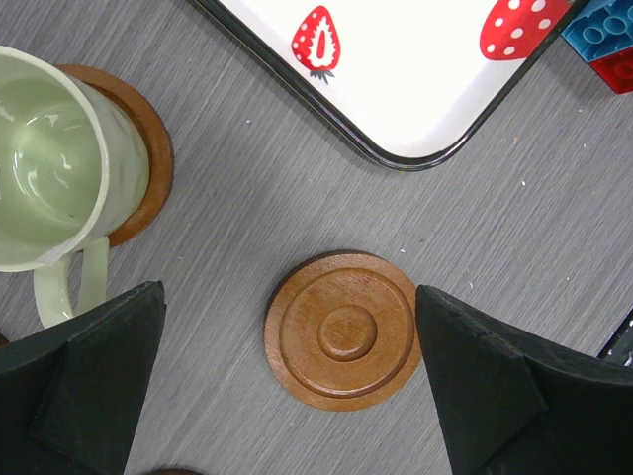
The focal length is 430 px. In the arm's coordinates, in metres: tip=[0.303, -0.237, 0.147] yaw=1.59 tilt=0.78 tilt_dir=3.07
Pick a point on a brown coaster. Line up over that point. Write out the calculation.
Brown coaster: pixel (340, 336)
Going straight down, the gripper lands at: (273, 248)
Offset right in the picture ≈ 0.043 m
Offset up in the picture ≈ -0.060 m
Picture right, in the arm's axes = (cos(yaw), sin(yaw)) = (cos(1.59), sin(1.59)) = (-0.019, 1.000)
Picture up, in the arm's axes = (-sin(yaw), cos(yaw)) = (-1.000, -0.019)
Move = offset right × picture right + offset up × picture up = 0.043 × (-0.019, 1.000) + (-0.060) × (-1.000, -0.019) = (0.059, 0.044) m
Target = tip + move = (0.303, -0.237) + (0.059, 0.044) = (0.362, -0.193) m
Distance to move = √(0.059² + 0.044²) = 0.074 m
Lined up before moving (within 0.02 m)? 0.074 ≥ 0.02, so no
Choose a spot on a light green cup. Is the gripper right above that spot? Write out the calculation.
Light green cup: pixel (11, 152)
Going straight down, the gripper lands at: (273, 248)
Offset right in the picture ≈ -0.150 m
Offset up in the picture ≈ 0.059 m
Picture right, in the arm's axes = (cos(yaw), sin(yaw)) = (cos(1.59), sin(1.59)) = (-0.019, 1.000)
Picture up, in the arm's axes = (-sin(yaw), cos(yaw)) = (-1.000, -0.019)
Move = offset right × picture right + offset up × picture up = -0.150 × (-0.019, 1.000) + 0.059 × (-1.000, -0.019) = (-0.056, -0.151) m
Target = tip + move = (0.303, -0.237) + (-0.056, -0.151) = (0.247, -0.388) m
Distance to move = √((-0.056)² + (-0.151)²) = 0.161 m
Lined up (within 0.02 m)? 0.161 ≥ 0.02, so no
